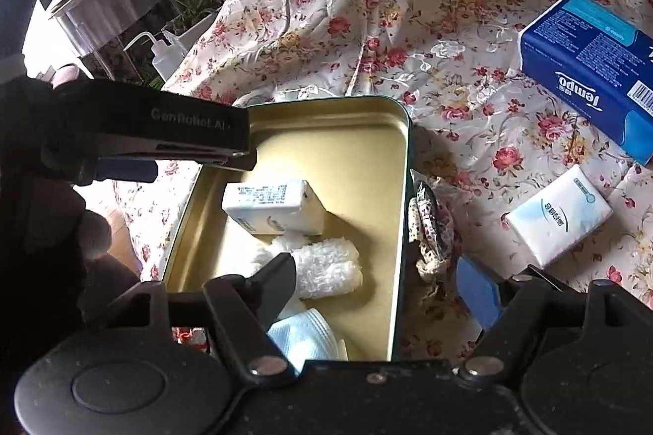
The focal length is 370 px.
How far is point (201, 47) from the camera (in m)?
0.46
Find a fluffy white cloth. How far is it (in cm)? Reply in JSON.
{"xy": [324, 266], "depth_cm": 26.9}
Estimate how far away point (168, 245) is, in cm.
31.4
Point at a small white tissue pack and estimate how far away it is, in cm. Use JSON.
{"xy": [272, 207], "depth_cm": 26.9}
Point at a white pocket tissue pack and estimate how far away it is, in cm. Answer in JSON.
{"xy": [558, 219], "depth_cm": 24.8}
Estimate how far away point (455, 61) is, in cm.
36.6
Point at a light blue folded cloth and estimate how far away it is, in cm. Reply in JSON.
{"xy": [301, 333], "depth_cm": 22.9}
